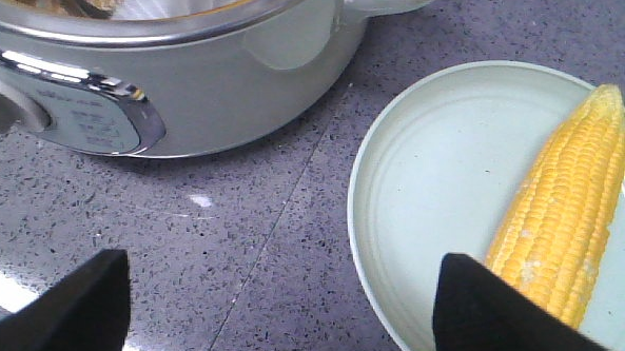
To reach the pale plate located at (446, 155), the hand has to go right.
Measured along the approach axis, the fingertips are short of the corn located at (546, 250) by 12 cm.
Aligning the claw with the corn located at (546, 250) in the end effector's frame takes 13 cm to the right and 6 cm down.
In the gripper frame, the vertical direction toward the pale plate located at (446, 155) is down.
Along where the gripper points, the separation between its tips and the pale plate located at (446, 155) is 20 cm.
